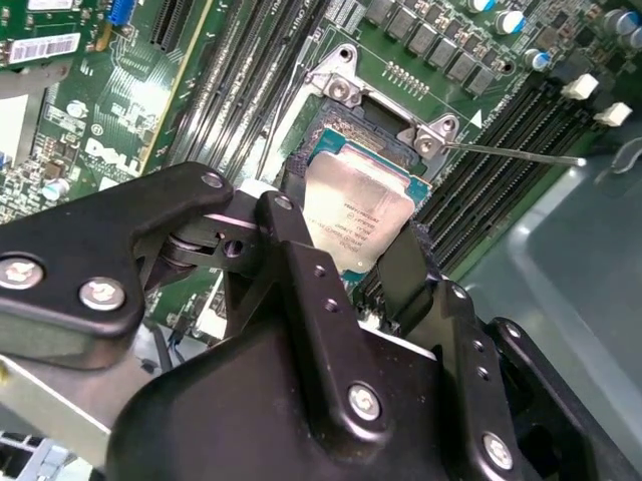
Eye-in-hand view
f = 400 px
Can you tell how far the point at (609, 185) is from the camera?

approx. 17.3cm

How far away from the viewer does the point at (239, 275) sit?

approx. 11.1cm

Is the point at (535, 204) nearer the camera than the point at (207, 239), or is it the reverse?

the point at (207, 239)

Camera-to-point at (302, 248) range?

approx. 8.9cm

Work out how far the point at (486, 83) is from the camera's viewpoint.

approx. 16.5cm

